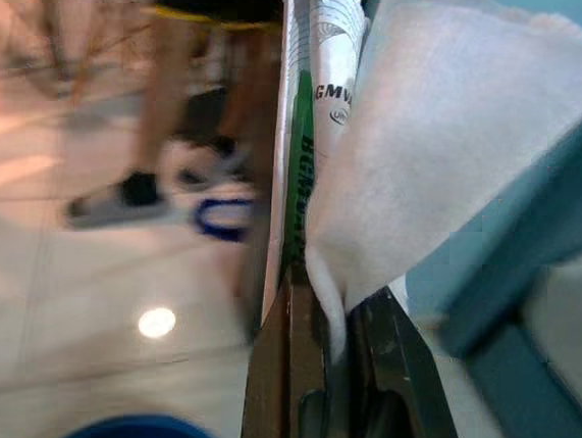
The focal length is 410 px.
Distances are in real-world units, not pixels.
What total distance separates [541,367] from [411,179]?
0.899 meters

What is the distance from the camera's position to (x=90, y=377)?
79.7 centimetres

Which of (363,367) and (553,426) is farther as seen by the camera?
(553,426)

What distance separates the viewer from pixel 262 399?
0.213ft

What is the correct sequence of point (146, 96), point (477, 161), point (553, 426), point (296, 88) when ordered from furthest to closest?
point (146, 96), point (553, 426), point (296, 88), point (477, 161)

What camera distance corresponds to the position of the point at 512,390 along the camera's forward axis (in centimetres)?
84.1

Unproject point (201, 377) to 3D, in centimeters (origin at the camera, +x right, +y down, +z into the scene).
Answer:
(-17.7, 31.2, 82.6)

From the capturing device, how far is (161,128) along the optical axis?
989 mm

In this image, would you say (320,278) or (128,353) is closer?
(320,278)

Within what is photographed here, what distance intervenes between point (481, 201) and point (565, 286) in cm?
84.9

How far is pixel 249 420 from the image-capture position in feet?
0.212

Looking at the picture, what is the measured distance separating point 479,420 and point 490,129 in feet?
3.312

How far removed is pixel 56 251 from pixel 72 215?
3.97 inches

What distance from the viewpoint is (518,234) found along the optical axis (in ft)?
2.622

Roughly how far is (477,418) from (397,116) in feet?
3.321

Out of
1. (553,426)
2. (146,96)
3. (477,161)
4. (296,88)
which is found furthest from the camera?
(146,96)

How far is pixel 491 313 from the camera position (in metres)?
0.853

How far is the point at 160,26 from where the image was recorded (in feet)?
2.863

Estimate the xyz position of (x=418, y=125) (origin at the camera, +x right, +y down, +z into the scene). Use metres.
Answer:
(0.019, -0.014, 0.062)

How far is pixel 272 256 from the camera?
101 millimetres

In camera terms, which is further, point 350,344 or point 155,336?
point 155,336

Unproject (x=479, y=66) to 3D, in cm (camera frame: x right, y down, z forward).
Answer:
(2.8, -2.2, 6.1)

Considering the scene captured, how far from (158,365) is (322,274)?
0.847 metres
